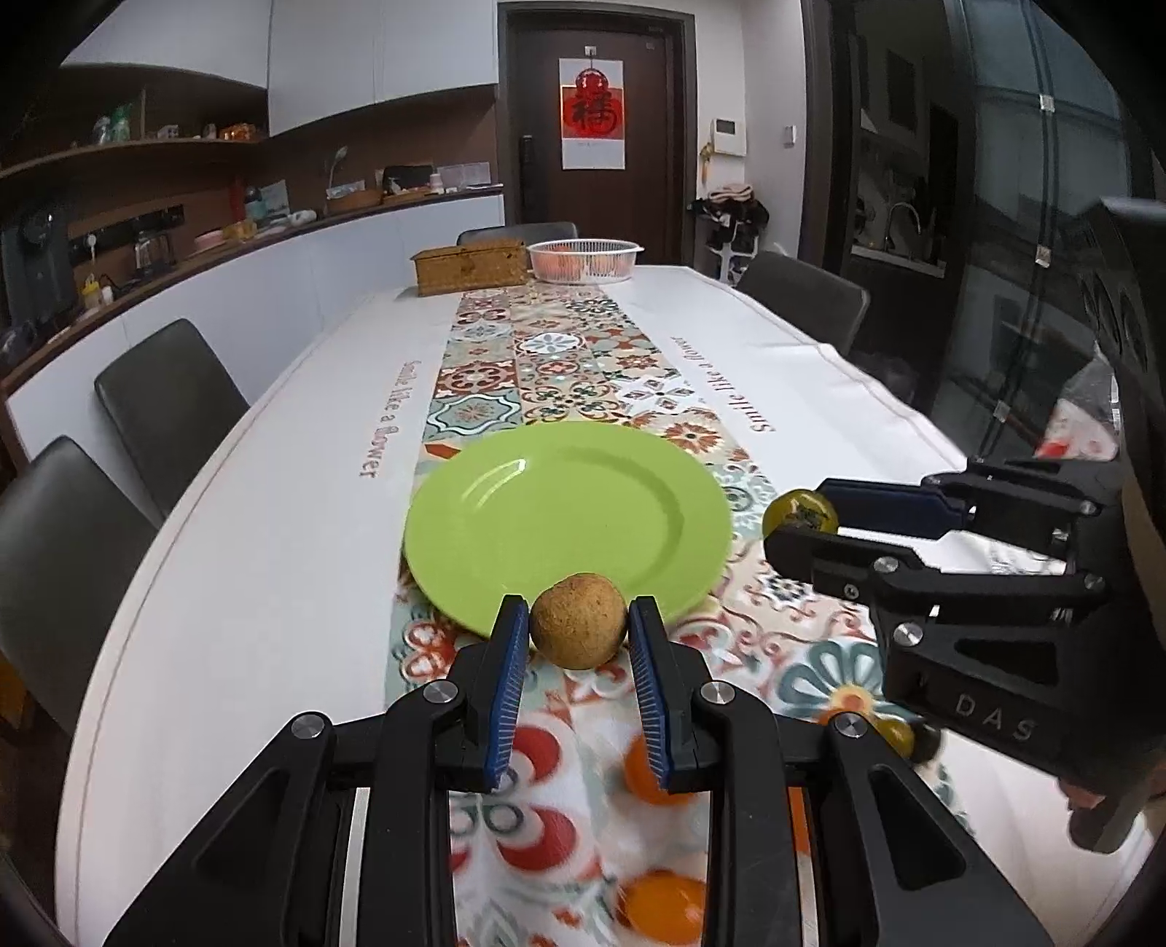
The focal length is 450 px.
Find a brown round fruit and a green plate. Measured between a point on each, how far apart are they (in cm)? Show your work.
Brown round fruit: at (576, 619), depth ≈ 11.5 cm
Green plate: at (540, 504), depth ≈ 32.7 cm
Gap across the image ≈ 3.7 cm
Depth gap = 32.7 - 11.5 = 21.2 cm
Total distance = sqrt(gap across the image^2 + depth gap^2) = sqrt(3.7^2 + 21.2^2) = 21.5 cm
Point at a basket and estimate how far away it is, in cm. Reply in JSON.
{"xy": [560, 261], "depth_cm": 88.9}
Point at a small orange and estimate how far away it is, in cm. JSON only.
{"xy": [638, 774], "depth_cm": 16.0}
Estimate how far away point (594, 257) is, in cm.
88.6
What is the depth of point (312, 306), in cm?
156.8
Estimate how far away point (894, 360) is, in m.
1.94
